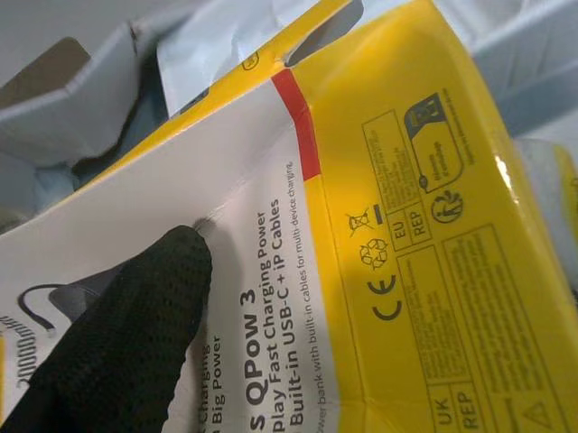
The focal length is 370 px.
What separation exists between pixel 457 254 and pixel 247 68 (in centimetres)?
6.6

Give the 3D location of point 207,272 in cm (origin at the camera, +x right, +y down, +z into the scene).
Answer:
(-2.1, 1.4, 9.1)

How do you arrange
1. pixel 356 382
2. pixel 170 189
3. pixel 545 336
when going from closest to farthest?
1. pixel 545 336
2. pixel 356 382
3. pixel 170 189

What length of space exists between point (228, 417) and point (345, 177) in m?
0.063

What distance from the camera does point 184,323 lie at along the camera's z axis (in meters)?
0.080

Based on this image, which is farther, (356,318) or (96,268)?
(96,268)

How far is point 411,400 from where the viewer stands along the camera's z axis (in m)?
0.063

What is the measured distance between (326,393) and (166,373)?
3.2 cm

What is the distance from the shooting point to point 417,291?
63mm

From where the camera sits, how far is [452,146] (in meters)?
0.061

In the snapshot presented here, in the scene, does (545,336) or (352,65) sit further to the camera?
(352,65)

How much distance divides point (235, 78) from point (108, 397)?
74 mm

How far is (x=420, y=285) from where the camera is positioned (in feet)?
0.205

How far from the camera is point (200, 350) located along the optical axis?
0.097 metres

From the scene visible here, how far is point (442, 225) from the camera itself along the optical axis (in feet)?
0.198

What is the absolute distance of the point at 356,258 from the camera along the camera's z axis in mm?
72

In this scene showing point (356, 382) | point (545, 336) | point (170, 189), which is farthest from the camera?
point (170, 189)

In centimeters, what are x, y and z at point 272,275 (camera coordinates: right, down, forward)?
(-0.5, 1.4, 8.6)

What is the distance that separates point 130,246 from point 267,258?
4.6 centimetres

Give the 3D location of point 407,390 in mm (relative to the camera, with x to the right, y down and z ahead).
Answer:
(20, 30, 63)

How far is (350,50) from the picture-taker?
0.240 ft

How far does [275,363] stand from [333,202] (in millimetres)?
38

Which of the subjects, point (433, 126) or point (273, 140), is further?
point (273, 140)
